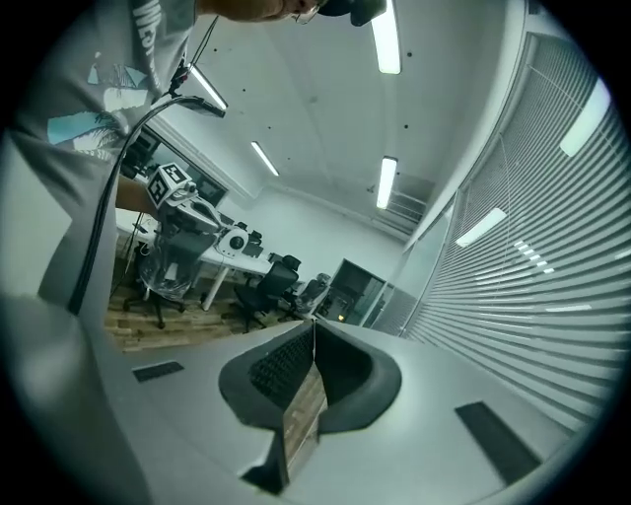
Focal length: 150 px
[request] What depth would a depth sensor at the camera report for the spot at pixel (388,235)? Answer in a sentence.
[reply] That's 3.81 meters.
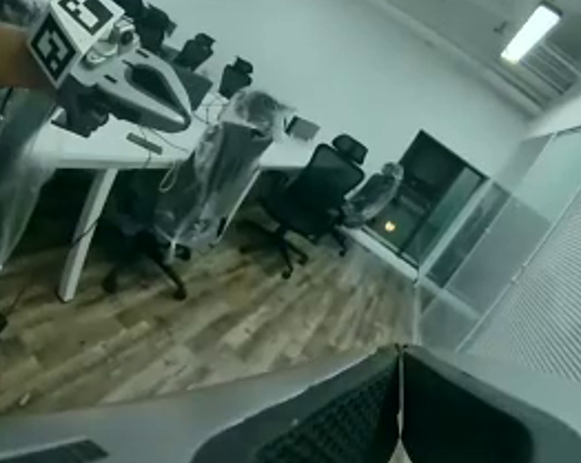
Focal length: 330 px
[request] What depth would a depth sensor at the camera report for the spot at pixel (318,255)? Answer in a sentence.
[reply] That's 3.69 meters.
